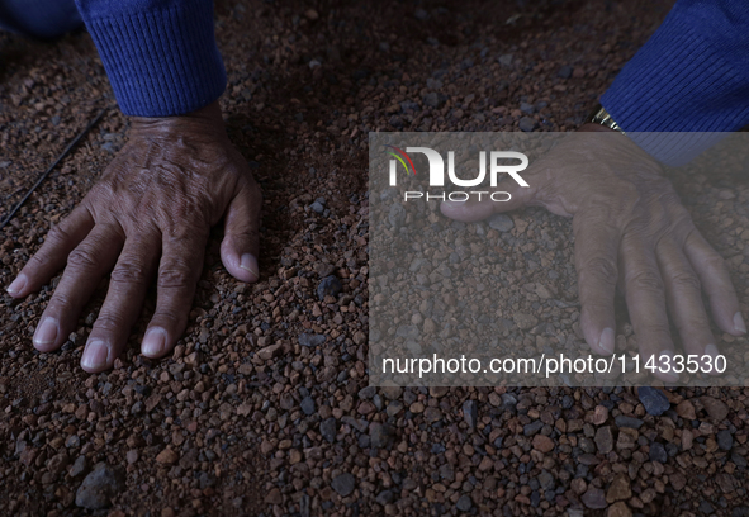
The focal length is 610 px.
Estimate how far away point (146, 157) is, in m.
0.55
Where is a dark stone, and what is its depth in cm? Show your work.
Location: (100, 487)
Opposite edges: (79, 506), (119, 468)
Span in pixels = sqrt((119 - 79)^2 + (506 - 468)^2) = 55 px
Actual span ≈ 3.7 cm
Distance = focal length * actual span / span in pixels = 610 * 3.7 / 55 = 41.0 cm
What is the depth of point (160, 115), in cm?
55.7
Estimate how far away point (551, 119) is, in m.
0.61
